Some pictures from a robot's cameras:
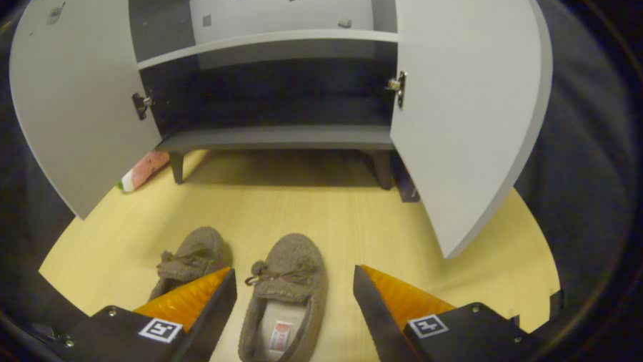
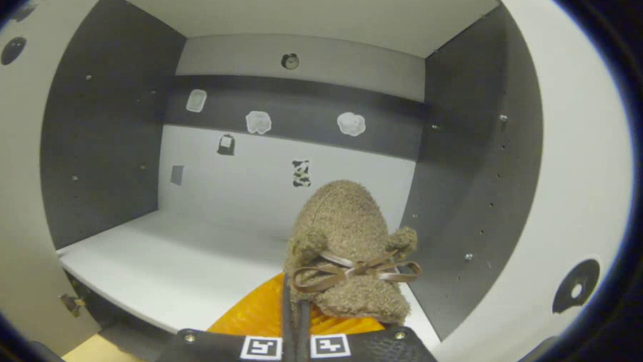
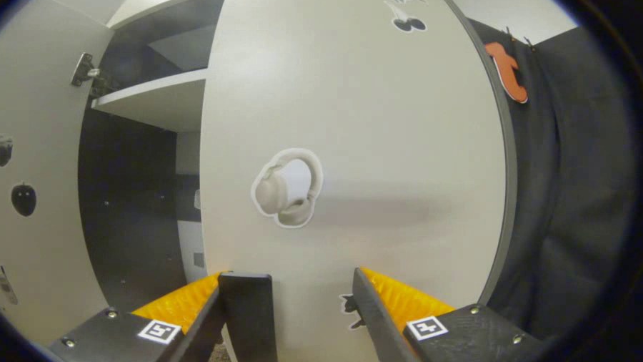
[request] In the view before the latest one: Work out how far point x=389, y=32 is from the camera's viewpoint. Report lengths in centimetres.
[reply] 28.7
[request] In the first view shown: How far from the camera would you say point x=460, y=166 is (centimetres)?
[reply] 18.5
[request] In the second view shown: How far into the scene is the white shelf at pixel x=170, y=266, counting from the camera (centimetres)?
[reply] 23.4
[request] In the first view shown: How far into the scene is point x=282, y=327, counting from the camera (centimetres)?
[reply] 20.1
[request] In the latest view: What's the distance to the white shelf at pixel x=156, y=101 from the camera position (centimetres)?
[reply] 23.7
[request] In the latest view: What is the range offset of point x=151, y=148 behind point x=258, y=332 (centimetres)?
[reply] 23.3
